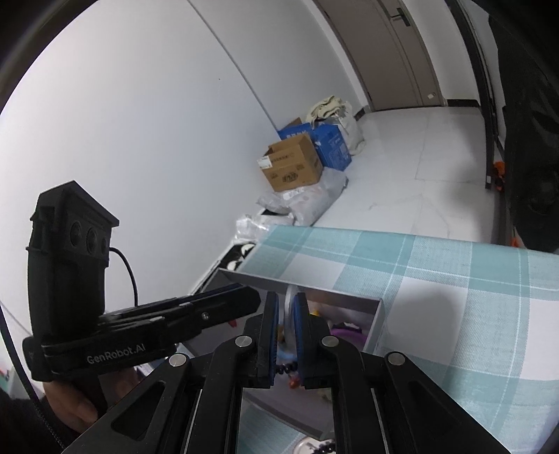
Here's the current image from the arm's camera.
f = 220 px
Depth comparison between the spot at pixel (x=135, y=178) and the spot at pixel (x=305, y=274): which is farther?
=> Measured from the camera, the farther of the spot at pixel (x=135, y=178) and the spot at pixel (x=305, y=274) is the spot at pixel (x=135, y=178).
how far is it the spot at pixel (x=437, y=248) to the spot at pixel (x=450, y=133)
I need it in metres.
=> distance from the spot at pixel (x=437, y=248) to the spot at pixel (x=450, y=133) is roughly 1.473 metres
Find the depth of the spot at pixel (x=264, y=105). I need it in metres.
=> From the viewpoint of this photo, the spot at pixel (x=264, y=105) is 1.085 metres away.
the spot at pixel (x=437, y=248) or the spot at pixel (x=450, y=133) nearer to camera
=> Depth-wise, of the spot at pixel (x=437, y=248) and the spot at pixel (x=450, y=133), the nearer is the spot at pixel (x=437, y=248).
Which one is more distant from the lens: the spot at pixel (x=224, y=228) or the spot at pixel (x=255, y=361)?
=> Of the spot at pixel (x=224, y=228) and the spot at pixel (x=255, y=361), the one farther from the camera is the spot at pixel (x=224, y=228).
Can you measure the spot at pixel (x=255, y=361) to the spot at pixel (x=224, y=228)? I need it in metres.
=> Going straight from the spot at pixel (x=255, y=361) to the spot at pixel (x=224, y=228) covers 1.029 metres.
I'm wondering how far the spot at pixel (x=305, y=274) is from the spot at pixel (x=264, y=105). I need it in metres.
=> The distance from the spot at pixel (x=264, y=105) to the spot at pixel (x=305, y=274) is 1.194 metres.
